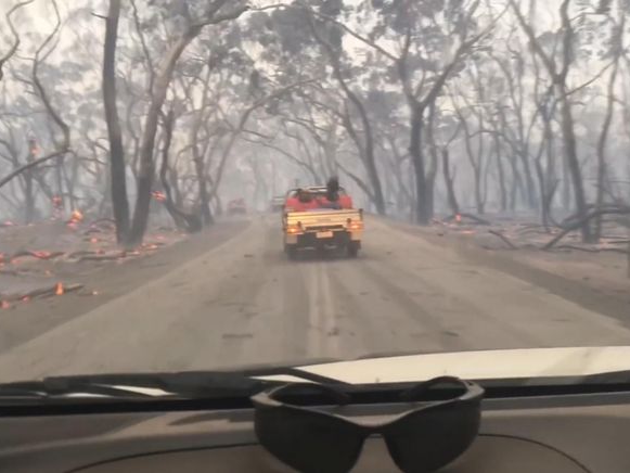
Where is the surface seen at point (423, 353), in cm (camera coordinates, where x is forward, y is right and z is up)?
(497, 64, -69)

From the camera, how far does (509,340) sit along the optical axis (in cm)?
663

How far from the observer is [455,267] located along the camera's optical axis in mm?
10085

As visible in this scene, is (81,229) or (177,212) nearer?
(81,229)

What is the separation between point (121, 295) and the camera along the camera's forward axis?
28.5 feet

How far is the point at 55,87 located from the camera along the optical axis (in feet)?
42.7

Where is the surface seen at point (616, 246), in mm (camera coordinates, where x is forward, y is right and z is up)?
(11355, 4089, -140)

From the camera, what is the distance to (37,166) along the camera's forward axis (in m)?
13.1

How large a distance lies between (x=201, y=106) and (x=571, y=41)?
6586 mm

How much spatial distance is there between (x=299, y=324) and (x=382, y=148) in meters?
10.5

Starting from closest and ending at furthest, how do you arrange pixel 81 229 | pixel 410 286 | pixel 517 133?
pixel 410 286 < pixel 81 229 < pixel 517 133

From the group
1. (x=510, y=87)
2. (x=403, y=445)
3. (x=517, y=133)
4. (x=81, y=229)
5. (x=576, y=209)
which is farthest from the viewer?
(x=517, y=133)

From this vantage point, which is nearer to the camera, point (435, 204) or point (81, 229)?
point (81, 229)

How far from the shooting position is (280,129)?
46.9ft

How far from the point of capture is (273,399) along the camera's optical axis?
3300 millimetres

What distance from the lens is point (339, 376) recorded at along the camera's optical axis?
3952mm

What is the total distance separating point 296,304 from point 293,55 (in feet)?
17.8

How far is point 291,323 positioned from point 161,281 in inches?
101

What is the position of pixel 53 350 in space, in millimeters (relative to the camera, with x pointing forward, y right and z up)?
(6397, -1977, -866)

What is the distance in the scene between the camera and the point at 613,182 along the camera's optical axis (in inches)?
513

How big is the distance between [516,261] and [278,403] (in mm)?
8215

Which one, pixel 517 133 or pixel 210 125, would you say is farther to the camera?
pixel 517 133

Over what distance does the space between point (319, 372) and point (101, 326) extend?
3.69 metres
